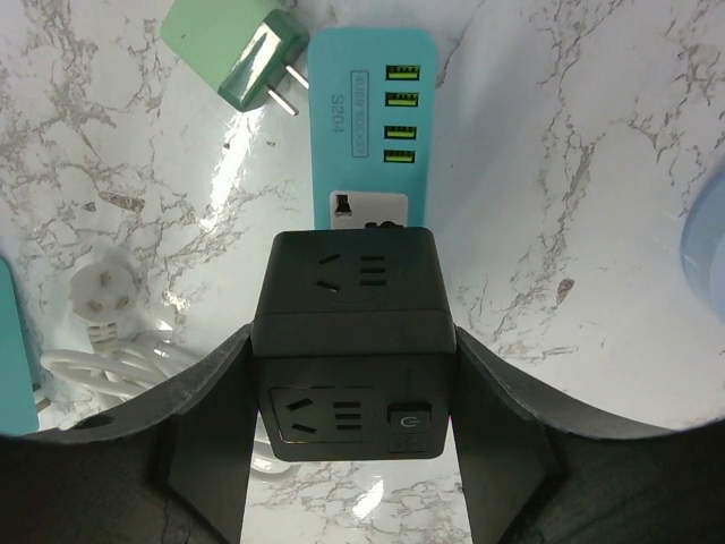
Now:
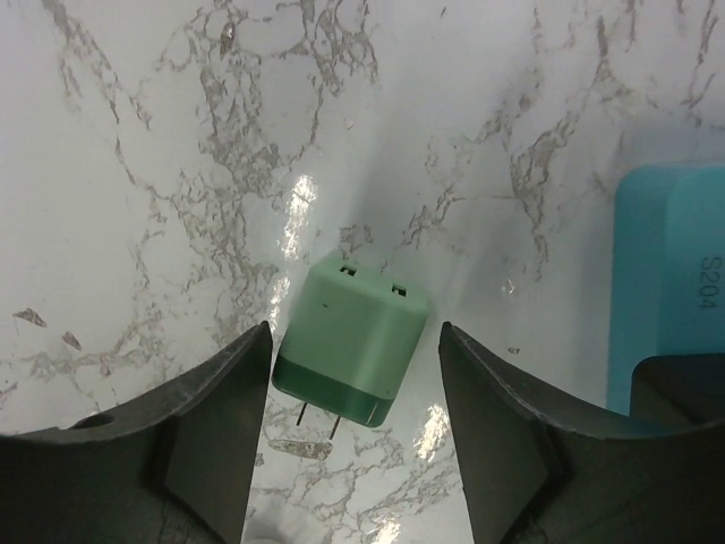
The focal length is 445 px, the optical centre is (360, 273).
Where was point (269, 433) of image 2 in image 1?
[98, 186]
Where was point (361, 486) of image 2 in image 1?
[166, 237]
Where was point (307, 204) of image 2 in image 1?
out of view
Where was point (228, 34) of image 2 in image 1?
out of view
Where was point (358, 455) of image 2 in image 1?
[163, 211]
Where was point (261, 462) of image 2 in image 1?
[94, 209]
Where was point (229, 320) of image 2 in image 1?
[63, 86]
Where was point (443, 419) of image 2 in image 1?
[222, 191]
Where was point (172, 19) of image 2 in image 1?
out of view
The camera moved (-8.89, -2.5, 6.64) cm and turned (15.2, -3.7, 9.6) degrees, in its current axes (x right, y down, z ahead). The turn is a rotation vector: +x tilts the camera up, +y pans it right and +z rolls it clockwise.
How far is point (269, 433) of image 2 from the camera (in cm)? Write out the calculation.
Same point in image 1: (98, 186)
Lens distortion: small
With the camera's turn undone = (98, 186) rotated by (-15.2, 3.7, -9.6) degrees = (136, 346)
Parallax in x = 136 − 269 = -133 px
Pixels from centre = 136 − 360 = -224 px
Depth = (focal length × move right − pixels from centre × move ahead) / parallax = (445 × (-8.89) − (-224) × 6.64) / (-133) = (-3956.05 − (-1487.36)) / (-133) = -2468.69 / (-133) = 18.6 cm
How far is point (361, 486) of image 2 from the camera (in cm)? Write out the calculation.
Same point in image 1: (166, 237)
Lens distortion: small
With the camera's turn undone = (166, 237) rotated by (-15.2, 3.7, -9.6) degrees = (202, 386)
Parallax in x = 202 − 361 = -159 px
Pixels from centre = 202 − 360 = -158 px
Depth = (focal length × move right − pixels from centre × move ahead) / parallax = (445 × (-8.89) − (-158) × 6.64) / (-159) = (-3956.05 − (-1049.12)) / (-159) = -2906.93 / (-159) = 18.3 cm
